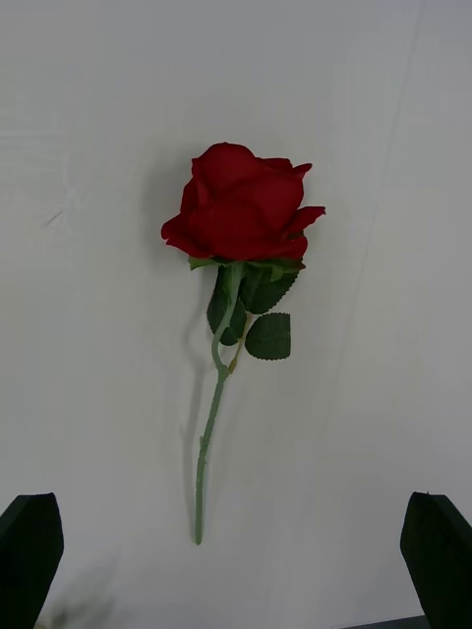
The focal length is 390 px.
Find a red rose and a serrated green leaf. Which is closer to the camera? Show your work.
Red rose: pixel (230, 201), depth ≈ 20.5 cm
Serrated green leaf: pixel (267, 337), depth ≈ 26.7 cm
Compare the depths: 20.5 < 26.7
Closer to the camera: red rose
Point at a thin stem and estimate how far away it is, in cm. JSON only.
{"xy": [235, 271], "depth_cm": 24.7}
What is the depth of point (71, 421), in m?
0.272
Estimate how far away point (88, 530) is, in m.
0.299
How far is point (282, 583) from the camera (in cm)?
36.8
